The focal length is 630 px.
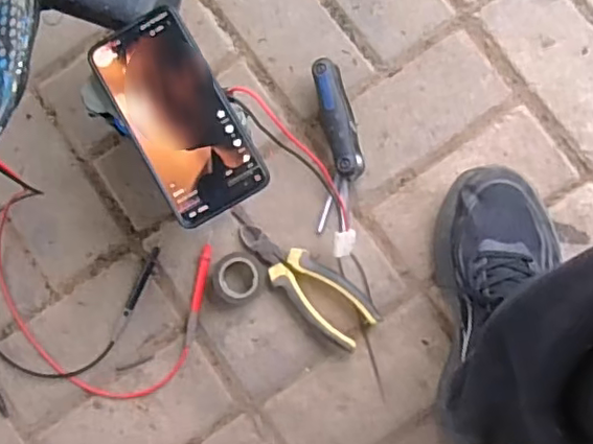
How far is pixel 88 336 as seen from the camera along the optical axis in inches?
24.30

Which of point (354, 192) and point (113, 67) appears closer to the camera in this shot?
point (113, 67)

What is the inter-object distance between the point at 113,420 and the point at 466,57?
1.661ft

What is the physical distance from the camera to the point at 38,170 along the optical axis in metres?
0.629

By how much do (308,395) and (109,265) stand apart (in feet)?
0.768

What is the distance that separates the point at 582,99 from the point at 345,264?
0.284 m

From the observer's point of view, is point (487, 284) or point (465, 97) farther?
point (465, 97)

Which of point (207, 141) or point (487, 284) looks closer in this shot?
point (207, 141)

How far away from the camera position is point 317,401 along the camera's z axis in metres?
0.624

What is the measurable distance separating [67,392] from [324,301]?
0.270 m

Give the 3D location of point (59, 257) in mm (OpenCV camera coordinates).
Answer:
(-241, 36, 621)

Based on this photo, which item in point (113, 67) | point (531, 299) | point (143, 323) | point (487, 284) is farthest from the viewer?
point (143, 323)

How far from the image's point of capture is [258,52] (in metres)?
0.646

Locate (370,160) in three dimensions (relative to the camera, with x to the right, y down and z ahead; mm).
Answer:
(72, -62, 639)

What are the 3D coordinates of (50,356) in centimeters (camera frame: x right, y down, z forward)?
(-24.5, 13.4, 61.3)

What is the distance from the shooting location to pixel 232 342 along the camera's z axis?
0.623 meters

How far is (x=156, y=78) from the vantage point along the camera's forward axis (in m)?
0.480

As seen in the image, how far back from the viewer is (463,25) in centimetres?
65.2

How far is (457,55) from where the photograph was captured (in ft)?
2.136

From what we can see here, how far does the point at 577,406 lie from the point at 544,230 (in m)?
0.201

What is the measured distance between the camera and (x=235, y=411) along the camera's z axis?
62.5cm

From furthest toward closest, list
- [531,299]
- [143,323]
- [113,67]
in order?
1. [143,323]
2. [113,67]
3. [531,299]

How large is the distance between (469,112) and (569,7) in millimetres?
148
